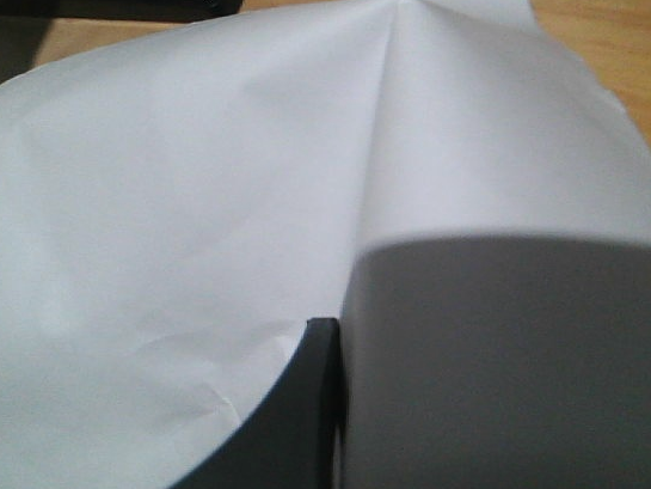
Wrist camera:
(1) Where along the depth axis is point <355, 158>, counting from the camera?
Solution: 6.6 inches
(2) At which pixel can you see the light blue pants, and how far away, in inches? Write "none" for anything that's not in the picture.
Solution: none
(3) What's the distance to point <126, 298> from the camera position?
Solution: 6.8 inches
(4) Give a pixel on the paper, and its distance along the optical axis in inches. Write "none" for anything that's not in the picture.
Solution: <203, 185>, 6.7 inches
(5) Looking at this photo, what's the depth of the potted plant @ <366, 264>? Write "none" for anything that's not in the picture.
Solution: none
